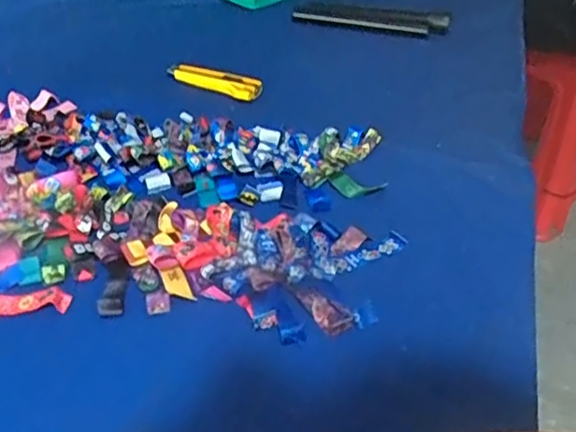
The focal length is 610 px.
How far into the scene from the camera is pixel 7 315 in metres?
0.527

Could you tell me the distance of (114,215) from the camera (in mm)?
623

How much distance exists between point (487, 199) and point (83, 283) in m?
0.405

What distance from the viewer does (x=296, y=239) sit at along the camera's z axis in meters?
0.584

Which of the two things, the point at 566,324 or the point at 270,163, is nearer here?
the point at 270,163

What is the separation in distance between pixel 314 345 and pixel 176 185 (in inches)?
10.03

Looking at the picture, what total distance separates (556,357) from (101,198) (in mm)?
1202

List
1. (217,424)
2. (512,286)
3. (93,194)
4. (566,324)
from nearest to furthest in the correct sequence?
1. (217,424)
2. (512,286)
3. (93,194)
4. (566,324)

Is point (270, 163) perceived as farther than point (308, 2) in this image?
No

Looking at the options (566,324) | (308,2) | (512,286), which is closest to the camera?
(512,286)

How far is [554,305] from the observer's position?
1.513m

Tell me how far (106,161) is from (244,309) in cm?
27.2

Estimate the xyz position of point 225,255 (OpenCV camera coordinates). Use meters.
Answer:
(-0.058, 0.037, 0.568)

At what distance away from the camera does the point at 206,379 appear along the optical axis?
0.499 metres

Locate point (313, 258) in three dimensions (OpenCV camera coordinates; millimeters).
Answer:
(24, 39, 566)

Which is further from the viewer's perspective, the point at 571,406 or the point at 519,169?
the point at 571,406

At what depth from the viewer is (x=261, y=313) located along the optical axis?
515mm

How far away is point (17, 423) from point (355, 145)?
44.8cm

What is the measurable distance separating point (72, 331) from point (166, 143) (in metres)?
0.270

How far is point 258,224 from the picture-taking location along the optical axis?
0.598m

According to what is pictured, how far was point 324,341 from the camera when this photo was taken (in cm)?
49.7

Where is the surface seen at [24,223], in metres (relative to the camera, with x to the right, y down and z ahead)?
(-0.258, 0.007, 0.599)

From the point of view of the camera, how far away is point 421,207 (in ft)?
2.071
